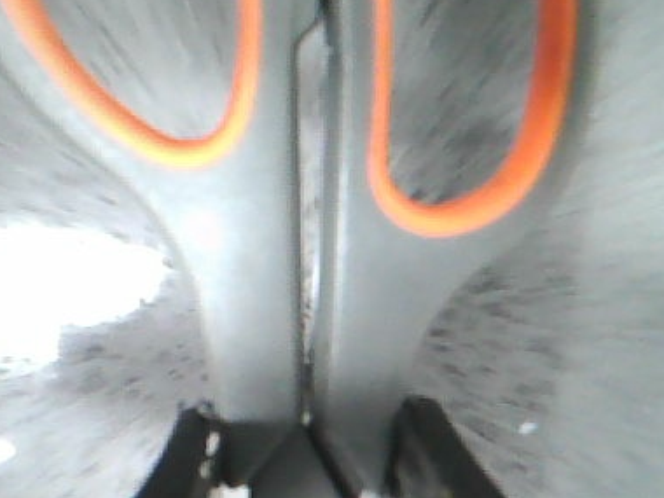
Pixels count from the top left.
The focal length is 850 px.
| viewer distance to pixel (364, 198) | 10.8 centimeters |
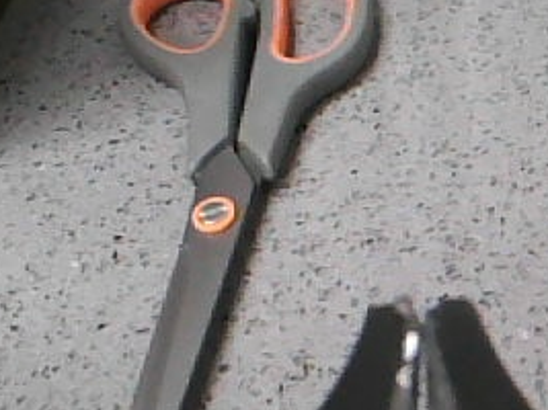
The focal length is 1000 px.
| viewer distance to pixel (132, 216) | 27.0 centimeters |
